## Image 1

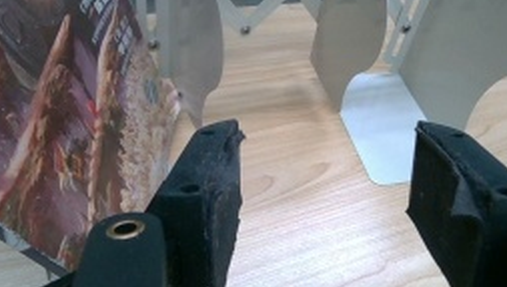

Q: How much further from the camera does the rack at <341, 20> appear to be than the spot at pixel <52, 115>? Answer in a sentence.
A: The rack at <341, 20> sits 13.3 cm further back.
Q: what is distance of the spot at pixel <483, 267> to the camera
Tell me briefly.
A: Maybe 7.1 cm.
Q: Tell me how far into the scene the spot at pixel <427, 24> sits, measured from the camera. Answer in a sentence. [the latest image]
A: It's roughly 38.9 cm from the lens.
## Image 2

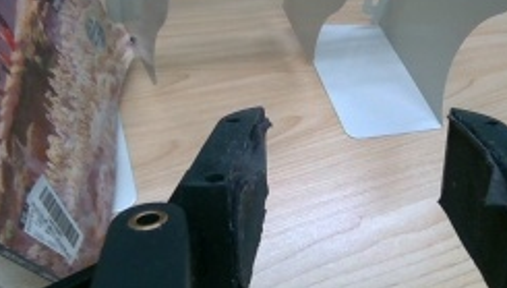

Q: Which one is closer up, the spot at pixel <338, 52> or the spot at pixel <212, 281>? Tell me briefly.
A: The spot at pixel <212, 281>, I think.
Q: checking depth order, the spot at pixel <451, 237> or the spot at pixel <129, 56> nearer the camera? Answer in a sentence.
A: The spot at pixel <451, 237> is in front.
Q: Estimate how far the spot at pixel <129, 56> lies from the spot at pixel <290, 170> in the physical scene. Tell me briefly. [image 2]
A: Roughly 14.3 cm in a straight line.
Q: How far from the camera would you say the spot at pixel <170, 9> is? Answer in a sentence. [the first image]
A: I'd say 31.4 cm.
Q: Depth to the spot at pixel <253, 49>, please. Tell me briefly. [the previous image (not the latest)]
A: Looks like 44.4 cm.
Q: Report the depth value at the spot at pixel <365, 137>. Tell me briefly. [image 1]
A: Maybe 37.9 cm.
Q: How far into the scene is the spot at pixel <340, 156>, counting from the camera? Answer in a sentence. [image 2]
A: It's roughly 31.7 cm from the lens.
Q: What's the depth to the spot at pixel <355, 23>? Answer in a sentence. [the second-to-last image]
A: I'd estimate 31.5 cm.
